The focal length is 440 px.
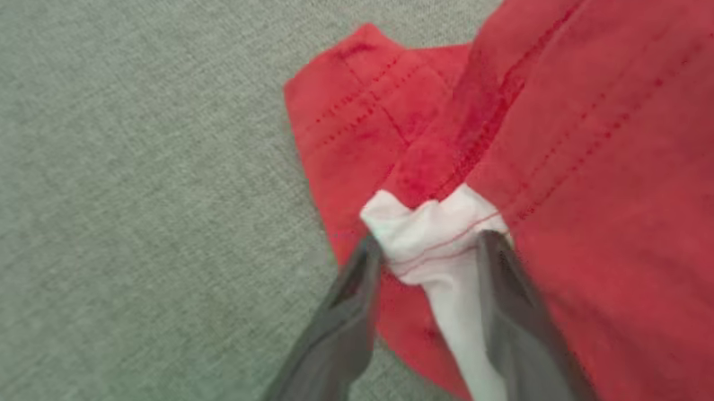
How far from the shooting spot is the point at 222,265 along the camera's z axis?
109 mm

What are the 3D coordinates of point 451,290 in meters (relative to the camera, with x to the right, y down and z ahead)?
(0.025, 0.023, 0.109)

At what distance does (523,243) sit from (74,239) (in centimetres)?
10.8

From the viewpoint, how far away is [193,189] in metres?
0.12

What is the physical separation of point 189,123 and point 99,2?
2.23 inches

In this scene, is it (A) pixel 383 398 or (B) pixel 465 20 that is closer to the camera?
(A) pixel 383 398

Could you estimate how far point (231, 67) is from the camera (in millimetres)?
136

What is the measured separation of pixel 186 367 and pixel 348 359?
1.61 inches

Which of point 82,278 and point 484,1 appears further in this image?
point 484,1

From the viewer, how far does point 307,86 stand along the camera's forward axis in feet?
0.43

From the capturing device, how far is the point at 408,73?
135mm

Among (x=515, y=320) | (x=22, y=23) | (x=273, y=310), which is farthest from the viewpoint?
(x=22, y=23)

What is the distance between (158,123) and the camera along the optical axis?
0.13 metres

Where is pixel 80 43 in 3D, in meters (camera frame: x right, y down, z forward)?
(-0.079, -0.045, 0.140)

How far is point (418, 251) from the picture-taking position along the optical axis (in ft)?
0.36

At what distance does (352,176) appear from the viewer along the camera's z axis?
0.12m

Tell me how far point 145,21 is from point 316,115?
0.06m

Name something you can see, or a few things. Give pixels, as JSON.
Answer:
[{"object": "garment", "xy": [657, 161]}]
